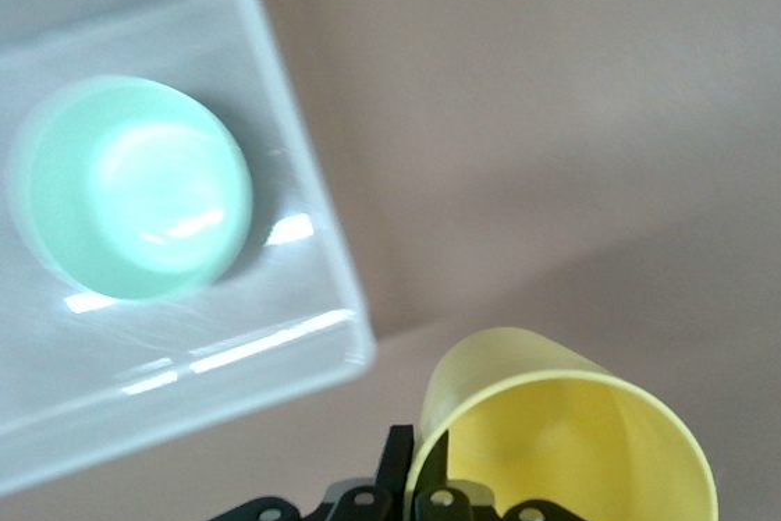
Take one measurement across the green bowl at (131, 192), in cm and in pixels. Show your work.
Actual size: about 12.4 cm
Edges: (131, 78), (131, 298)
Size in pixels = 298 - 78 = 220 px
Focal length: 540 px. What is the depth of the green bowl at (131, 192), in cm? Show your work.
Distance = focal length * actual size / size in pixels = 540 * 12.4 / 220 = 30.4 cm
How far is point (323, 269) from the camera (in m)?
0.344
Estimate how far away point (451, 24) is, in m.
0.336
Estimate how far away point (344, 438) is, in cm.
35.7
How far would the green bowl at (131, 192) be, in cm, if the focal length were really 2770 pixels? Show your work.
Distance = focal length * actual size / size in pixels = 2770 * 12.4 / 220 = 156.1 cm
